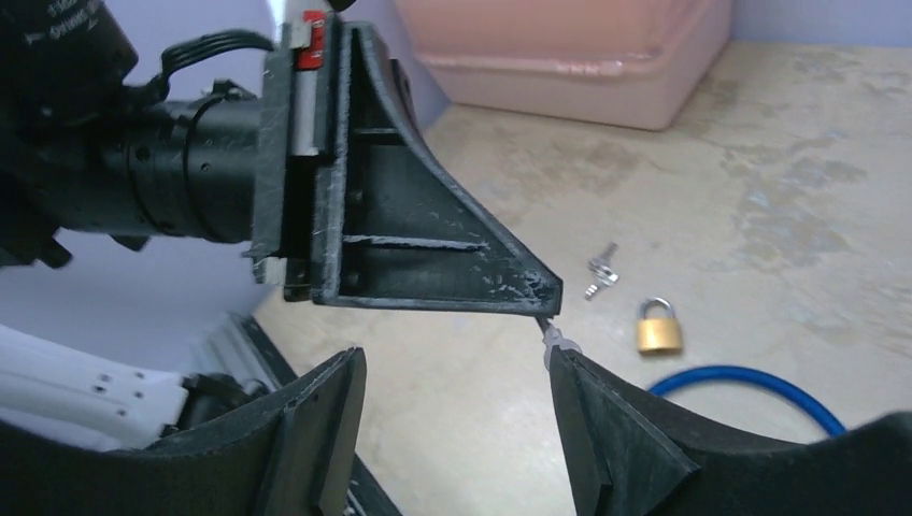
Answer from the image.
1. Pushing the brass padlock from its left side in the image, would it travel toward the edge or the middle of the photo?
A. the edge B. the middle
A
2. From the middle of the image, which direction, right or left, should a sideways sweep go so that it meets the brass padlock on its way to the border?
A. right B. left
A
